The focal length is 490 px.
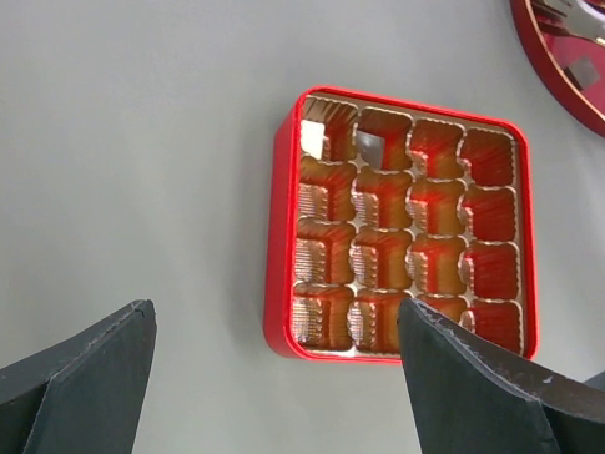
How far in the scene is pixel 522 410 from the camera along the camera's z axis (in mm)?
73

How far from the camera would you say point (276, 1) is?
0.406 m

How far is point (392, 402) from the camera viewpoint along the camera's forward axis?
0.363 meters

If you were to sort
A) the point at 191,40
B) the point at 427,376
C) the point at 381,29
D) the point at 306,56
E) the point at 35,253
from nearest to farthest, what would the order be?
1. the point at 427,376
2. the point at 35,253
3. the point at 191,40
4. the point at 306,56
5. the point at 381,29

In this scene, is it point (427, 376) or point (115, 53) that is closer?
point (427, 376)

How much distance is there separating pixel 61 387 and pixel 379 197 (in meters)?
0.322

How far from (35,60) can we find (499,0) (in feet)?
1.366

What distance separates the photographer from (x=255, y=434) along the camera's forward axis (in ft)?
1.069

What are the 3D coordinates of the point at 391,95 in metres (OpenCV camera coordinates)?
(0.074, -0.111, 0.422)

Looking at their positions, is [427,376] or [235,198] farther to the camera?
[235,198]

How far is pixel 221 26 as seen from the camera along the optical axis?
38.5cm

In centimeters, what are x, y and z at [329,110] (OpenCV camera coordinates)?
(1.9, -8.3, 35.5)

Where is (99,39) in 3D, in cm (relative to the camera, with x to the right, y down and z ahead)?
(-14.9, -13.7, 35.2)

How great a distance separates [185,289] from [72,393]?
24.7 centimetres

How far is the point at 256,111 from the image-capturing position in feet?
1.243

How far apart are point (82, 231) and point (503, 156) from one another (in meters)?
0.317

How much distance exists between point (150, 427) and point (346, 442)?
138 mm

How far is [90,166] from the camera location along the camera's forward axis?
1.081 ft

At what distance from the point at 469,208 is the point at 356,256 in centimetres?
10.4

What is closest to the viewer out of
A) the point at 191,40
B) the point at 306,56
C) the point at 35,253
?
the point at 35,253

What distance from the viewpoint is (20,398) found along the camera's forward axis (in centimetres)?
7.2

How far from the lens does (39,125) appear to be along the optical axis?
12.78 inches
